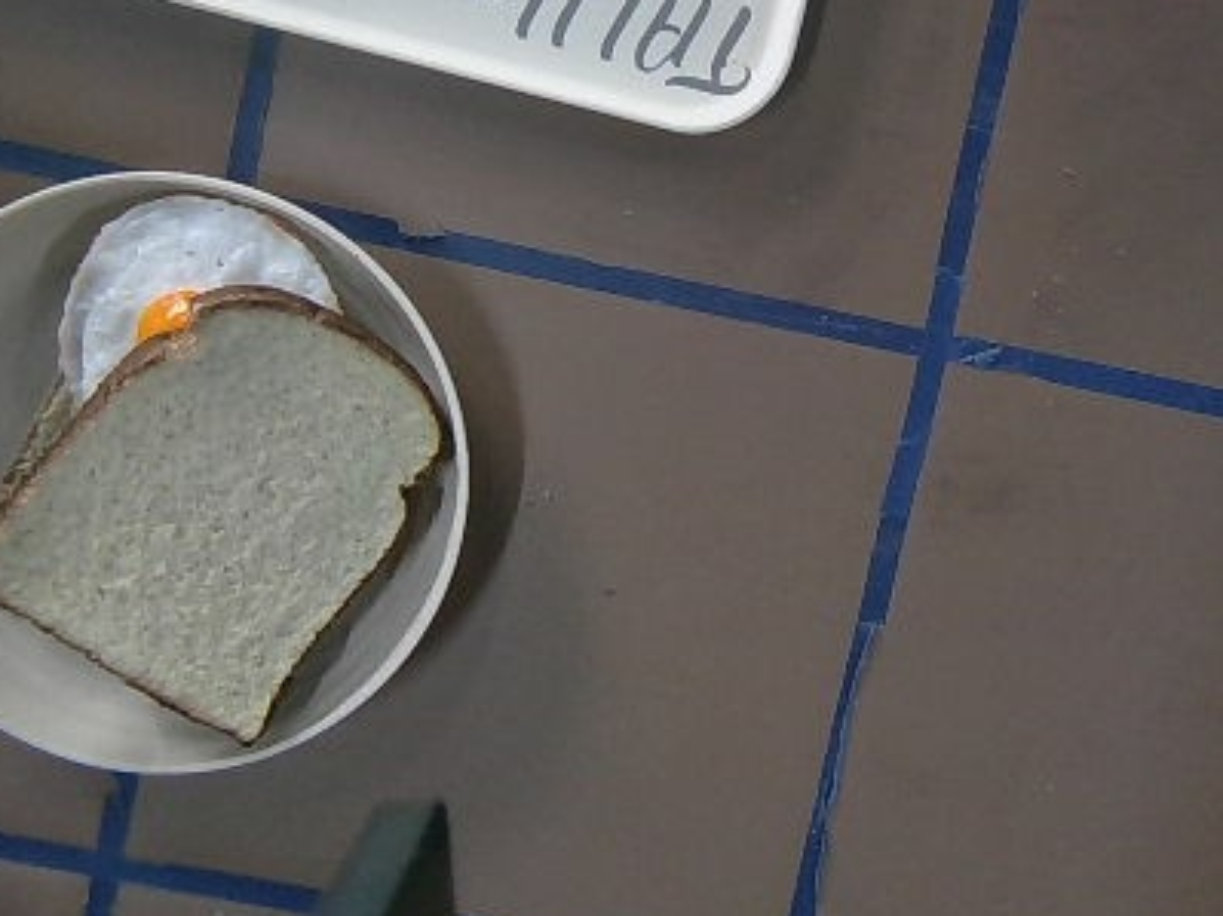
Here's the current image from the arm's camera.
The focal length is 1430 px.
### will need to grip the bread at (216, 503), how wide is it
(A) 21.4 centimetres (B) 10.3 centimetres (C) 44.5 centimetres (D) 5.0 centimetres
B

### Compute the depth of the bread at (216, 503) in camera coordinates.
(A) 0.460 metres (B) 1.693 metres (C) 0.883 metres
A

